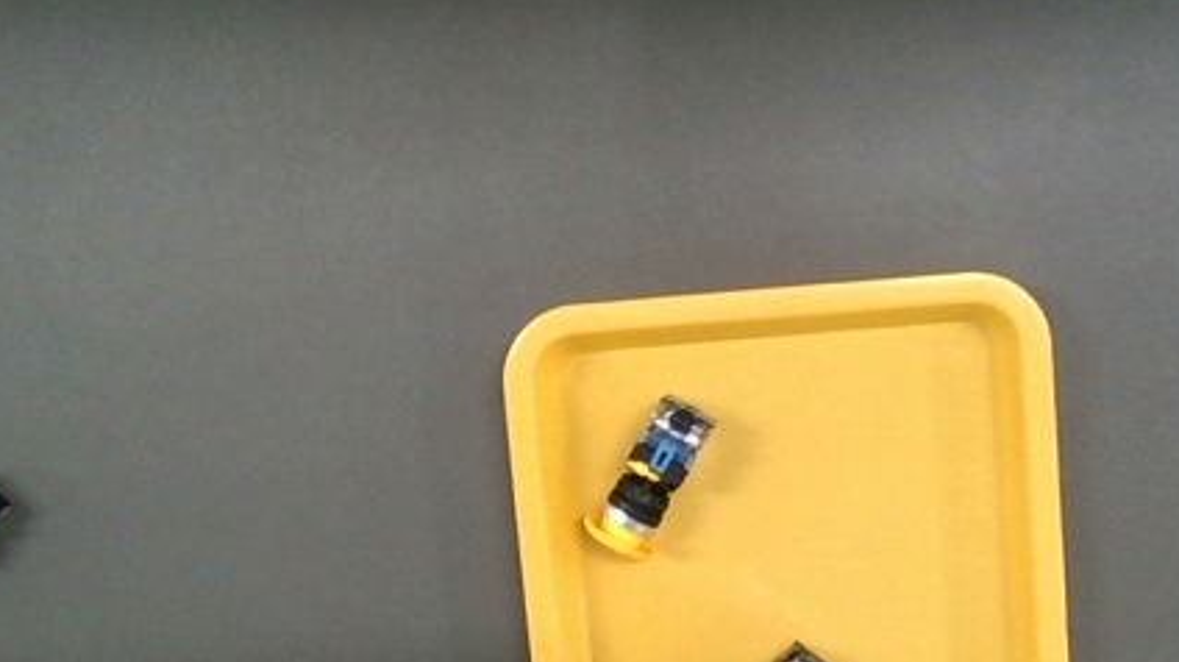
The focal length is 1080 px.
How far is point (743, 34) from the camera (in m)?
0.54
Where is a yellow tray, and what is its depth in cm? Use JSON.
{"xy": [863, 513], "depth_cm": 55.6}
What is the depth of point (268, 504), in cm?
57.9
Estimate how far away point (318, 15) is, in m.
0.55
